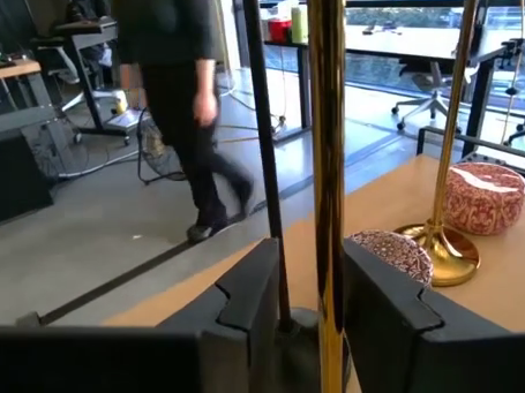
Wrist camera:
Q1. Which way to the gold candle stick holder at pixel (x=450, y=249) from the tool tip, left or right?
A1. Right

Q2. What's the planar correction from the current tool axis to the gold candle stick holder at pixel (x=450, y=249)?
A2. Right 4.8 in and down 3.2 in

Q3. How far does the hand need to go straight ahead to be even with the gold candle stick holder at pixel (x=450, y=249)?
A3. 5.8 in

